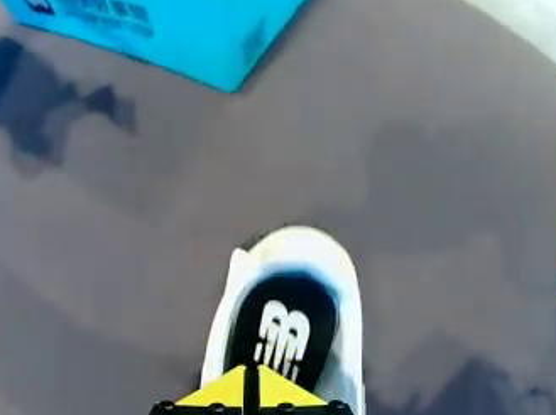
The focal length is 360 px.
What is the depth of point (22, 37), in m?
0.347
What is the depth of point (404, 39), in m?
0.334
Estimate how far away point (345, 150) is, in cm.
30.5
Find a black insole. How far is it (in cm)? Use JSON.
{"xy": [284, 328], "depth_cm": 19.7}
